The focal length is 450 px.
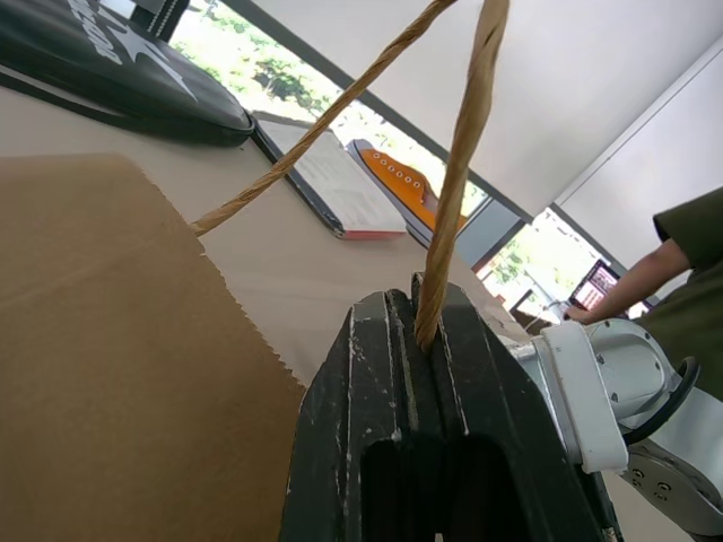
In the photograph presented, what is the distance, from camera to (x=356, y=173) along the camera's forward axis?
2.140ft

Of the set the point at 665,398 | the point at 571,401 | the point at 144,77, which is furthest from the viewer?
the point at 144,77

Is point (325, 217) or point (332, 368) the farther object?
point (325, 217)

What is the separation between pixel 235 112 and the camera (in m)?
0.534

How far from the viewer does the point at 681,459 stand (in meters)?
0.217

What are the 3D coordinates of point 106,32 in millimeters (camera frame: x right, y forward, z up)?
(-262, 450, 242)

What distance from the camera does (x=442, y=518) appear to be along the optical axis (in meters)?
0.062

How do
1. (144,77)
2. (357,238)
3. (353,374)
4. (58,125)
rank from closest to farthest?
(353,374)
(58,125)
(144,77)
(357,238)

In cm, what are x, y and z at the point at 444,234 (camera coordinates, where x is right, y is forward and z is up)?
(1.2, 6.8, 0.5)

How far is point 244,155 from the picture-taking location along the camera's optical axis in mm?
534

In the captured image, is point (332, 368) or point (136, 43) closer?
point (332, 368)

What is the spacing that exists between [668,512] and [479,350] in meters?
0.267

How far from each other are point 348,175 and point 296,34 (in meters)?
0.367

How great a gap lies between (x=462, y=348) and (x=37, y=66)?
429 mm

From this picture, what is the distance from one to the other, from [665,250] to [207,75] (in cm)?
97.1

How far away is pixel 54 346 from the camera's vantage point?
3.88 inches

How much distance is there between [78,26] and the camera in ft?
1.315

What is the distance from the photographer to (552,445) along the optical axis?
0.056 m

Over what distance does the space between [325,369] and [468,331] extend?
0.074ft

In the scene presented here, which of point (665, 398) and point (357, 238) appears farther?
point (357, 238)

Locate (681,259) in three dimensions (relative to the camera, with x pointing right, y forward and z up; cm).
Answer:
(68.5, 95.5, 2.2)

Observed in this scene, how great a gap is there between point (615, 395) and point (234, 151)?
45.7 centimetres

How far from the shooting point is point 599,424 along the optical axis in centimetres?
16.0
